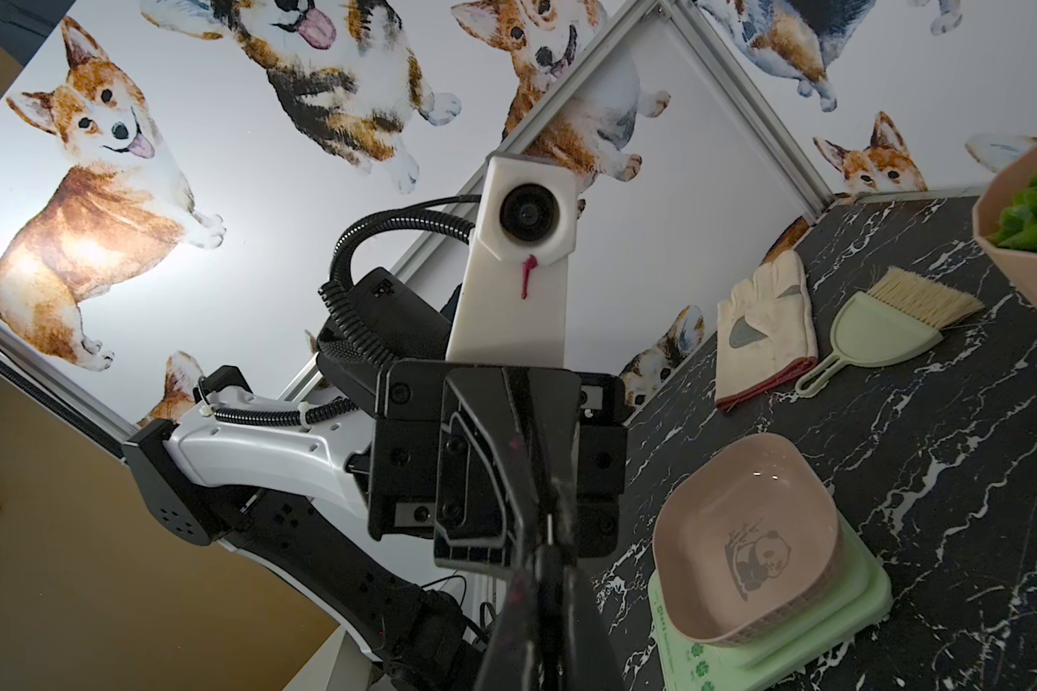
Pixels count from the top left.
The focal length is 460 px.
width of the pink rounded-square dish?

14.4 cm

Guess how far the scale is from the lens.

33.9 cm

